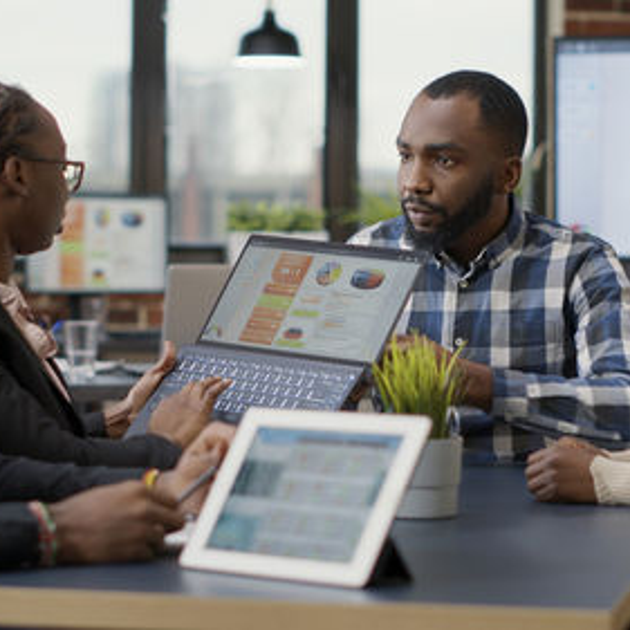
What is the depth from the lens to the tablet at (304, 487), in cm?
296.9
